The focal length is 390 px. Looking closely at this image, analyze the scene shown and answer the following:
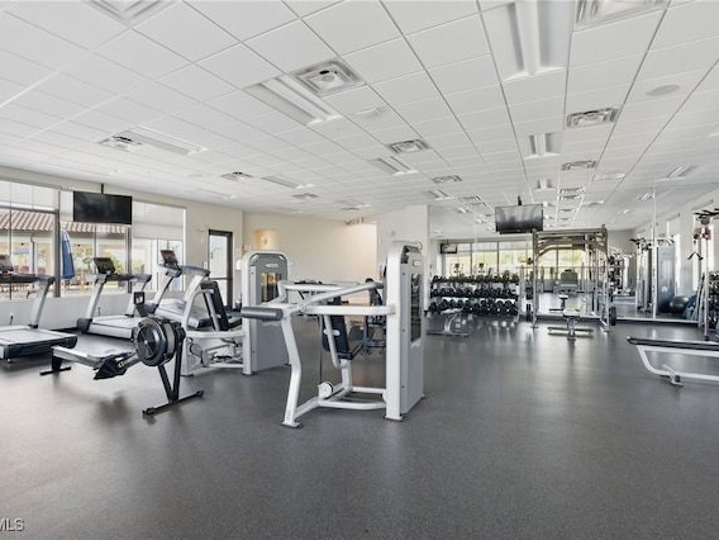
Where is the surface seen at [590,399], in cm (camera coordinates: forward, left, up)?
(365, -207, -117)

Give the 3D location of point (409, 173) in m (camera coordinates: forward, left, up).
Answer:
(7.24, -0.90, 1.76)

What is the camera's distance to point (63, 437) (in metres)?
2.67

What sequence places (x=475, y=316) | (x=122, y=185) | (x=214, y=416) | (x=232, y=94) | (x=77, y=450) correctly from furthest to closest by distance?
1. (x=475, y=316)
2. (x=122, y=185)
3. (x=232, y=94)
4. (x=214, y=416)
5. (x=77, y=450)

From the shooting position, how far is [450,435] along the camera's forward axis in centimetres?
282

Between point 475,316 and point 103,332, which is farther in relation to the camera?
point 475,316

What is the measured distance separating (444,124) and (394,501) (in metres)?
4.17

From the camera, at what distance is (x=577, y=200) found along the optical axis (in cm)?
1006

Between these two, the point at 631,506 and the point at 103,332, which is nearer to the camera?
the point at 631,506

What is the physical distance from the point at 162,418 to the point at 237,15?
3.03 m

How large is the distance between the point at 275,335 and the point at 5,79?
3.59m

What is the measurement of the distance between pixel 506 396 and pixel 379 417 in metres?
1.35

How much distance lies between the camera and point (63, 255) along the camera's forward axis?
284 inches

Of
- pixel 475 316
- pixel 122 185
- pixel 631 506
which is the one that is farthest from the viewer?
pixel 475 316

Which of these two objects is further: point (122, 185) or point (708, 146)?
point (122, 185)

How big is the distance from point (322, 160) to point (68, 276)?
541 centimetres

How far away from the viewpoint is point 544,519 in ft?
6.19

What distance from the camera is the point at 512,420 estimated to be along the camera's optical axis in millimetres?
3132

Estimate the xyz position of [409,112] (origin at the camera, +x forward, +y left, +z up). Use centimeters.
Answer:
(444, -55, 176)

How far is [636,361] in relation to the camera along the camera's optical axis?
5171 mm

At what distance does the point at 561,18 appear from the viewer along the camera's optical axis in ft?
9.55

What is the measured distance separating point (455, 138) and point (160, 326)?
425 cm

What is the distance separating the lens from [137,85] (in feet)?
12.1
